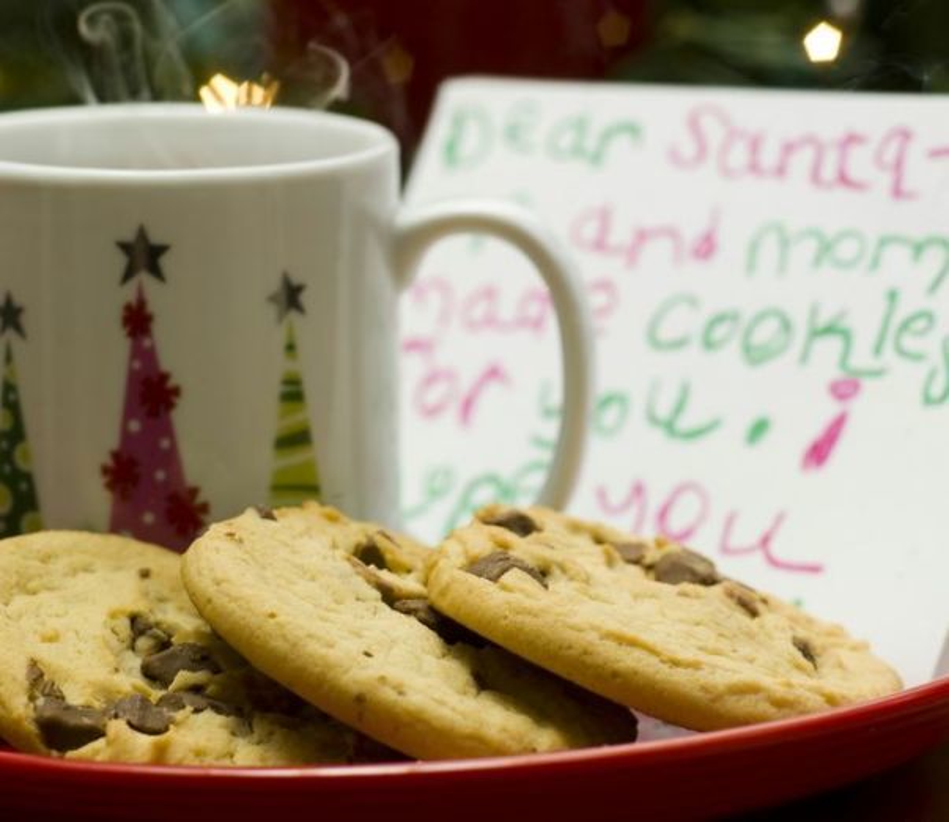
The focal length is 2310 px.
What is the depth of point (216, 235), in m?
0.41
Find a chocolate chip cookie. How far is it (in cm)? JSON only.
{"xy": [644, 624], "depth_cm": 36.0}
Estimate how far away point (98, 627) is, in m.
0.37
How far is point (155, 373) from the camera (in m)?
0.42
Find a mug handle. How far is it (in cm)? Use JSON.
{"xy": [562, 295], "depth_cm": 45.2}
